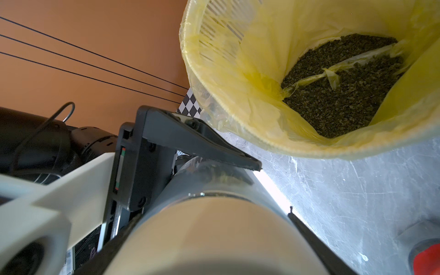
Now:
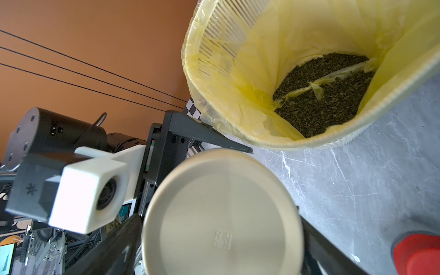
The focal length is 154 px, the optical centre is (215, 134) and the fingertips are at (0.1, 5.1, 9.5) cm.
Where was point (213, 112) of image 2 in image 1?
[217, 106]
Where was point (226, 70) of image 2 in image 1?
[231, 54]
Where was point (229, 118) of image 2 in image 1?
[236, 115]
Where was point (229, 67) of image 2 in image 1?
[235, 50]
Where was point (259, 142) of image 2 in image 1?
[275, 148]
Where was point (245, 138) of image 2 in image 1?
[256, 141]
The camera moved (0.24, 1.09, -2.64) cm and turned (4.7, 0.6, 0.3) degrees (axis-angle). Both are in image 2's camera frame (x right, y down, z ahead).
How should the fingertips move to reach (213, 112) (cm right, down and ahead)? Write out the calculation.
Same point in image 1: (217, 106)
Lens distortion: small
Without the rotation = (217, 106) rotated by (-4.7, -0.6, -0.3) degrees = (215, 119)
Parallax in y = 119 − 112 = 7 px, too small to triangulate
Depth ≈ 17.6 cm
Right of the camera = (x − centre x) × depth ÷ focal length = (213 − 215) × 17.6 ÷ 154 = -0.2 cm
Down from the camera = (y − centre y) × depth ÷ focal length = (112 − 134) × 17.6 ÷ 154 = -2.5 cm
From the fingertips = (right, down, depth) − fingertips = (-0.2, -2.5, 17.6) − (0.1, 5.1, 9.5) = (-0.3, -7.6, 8.1) cm
Is that point where the fingertips would close? no
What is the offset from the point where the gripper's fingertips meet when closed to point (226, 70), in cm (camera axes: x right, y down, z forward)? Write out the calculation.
Same point in image 1: (231, 54)
Lens distortion: small
Without the rotation = (231, 54) rotated by (-4.7, -0.6, -0.3) degrees = (228, 69)
Parallax in x = 228 − 226 = 2 px, too small to triangulate
Depth ≈ 28.2 cm
Right of the camera ≈ 2.1 cm
Down from the camera ≈ -10.9 cm
From the fingertips = (right, down, depth) − fingertips = (2.1, -10.9, 28.2) − (0.1, 5.1, 9.5) = (2.0, -16.0, 18.7) cm
Is that point where the fingertips would close? no
